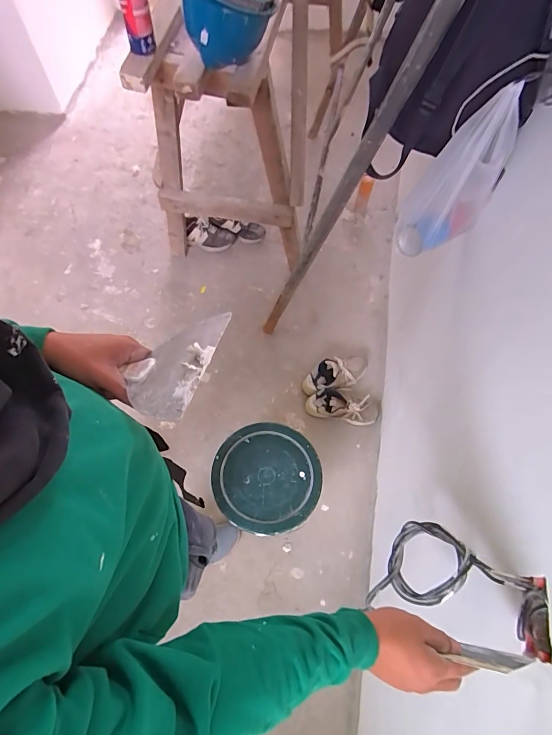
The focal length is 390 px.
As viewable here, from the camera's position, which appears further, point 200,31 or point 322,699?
point 322,699

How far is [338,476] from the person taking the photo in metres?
1.363

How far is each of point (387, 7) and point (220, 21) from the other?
68.0 centimetres

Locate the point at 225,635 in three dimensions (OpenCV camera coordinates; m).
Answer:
(-0.051, 0.272, 0.358)

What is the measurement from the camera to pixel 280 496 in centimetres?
102.4

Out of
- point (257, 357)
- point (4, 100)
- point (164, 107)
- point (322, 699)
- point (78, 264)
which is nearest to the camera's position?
point (322, 699)

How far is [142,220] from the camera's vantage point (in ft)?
6.431

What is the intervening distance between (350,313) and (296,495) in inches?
36.80

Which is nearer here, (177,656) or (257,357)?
(177,656)

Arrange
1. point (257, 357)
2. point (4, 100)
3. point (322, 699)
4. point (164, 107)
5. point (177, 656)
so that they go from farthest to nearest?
point (4, 100) → point (257, 357) → point (164, 107) → point (322, 699) → point (177, 656)

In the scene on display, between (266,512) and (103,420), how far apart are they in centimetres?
74.9

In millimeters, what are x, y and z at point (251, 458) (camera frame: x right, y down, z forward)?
(-71, 268, 1075)

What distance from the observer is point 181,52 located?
3.674 ft

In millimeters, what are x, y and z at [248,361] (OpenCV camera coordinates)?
(-118, -10, 1608)

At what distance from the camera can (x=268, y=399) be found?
1528mm

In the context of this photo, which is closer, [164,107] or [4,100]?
[164,107]

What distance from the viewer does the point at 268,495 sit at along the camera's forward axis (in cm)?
102.6

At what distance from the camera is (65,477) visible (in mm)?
263

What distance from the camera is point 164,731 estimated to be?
240 millimetres

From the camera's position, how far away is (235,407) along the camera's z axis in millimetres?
1511

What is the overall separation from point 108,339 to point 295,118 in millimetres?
1248

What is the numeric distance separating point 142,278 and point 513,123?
1.439m

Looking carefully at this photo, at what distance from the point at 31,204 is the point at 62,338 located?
1942 mm
